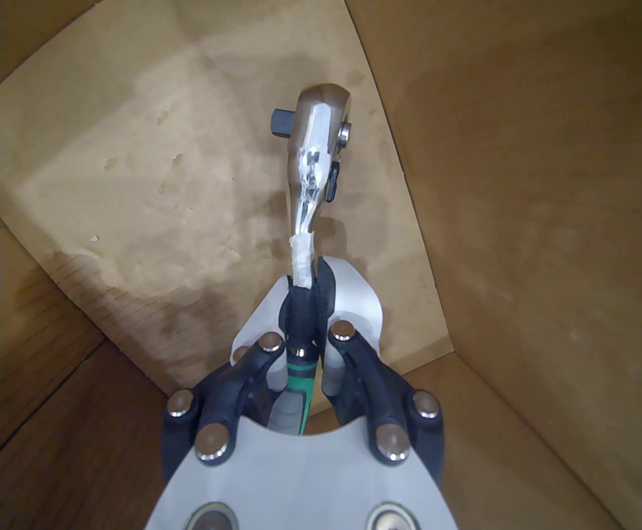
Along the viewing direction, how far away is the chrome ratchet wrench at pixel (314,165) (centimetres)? Measured from the camera, the chrome ratchet wrench at pixel (314,165) is 8.4 cm away.
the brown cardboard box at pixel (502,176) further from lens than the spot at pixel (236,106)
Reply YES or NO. NO
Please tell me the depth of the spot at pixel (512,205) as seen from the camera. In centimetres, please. In this image, the depth of the spot at pixel (512,205) is roughly 8.4 cm.
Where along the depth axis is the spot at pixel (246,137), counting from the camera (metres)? Measured from the camera, the spot at pixel (246,137) is 0.126 m away.
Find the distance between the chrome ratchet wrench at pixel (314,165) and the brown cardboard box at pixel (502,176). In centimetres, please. In the real scene, the chrome ratchet wrench at pixel (314,165) and the brown cardboard box at pixel (502,176) are separated by 6.7 cm, point to point.
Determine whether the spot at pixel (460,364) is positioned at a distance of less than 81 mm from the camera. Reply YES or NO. NO
